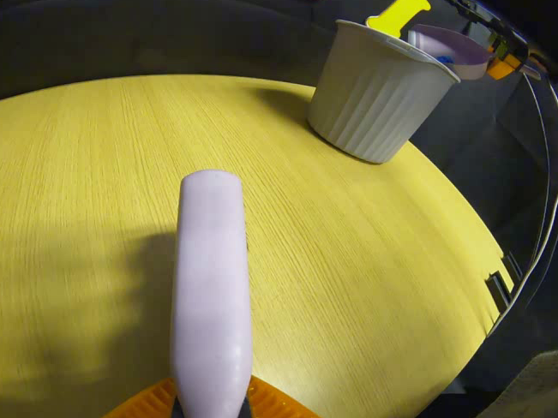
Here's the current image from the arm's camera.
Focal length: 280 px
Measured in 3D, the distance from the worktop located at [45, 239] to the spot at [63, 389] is 13.9 cm.
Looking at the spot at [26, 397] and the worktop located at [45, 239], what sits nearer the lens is the spot at [26, 397].
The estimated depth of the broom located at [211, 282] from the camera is 10.8 cm.
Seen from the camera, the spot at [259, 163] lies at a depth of 32.2 cm.
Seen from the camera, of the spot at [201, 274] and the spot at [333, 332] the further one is the spot at [333, 332].
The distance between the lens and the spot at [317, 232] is 27.7 cm.
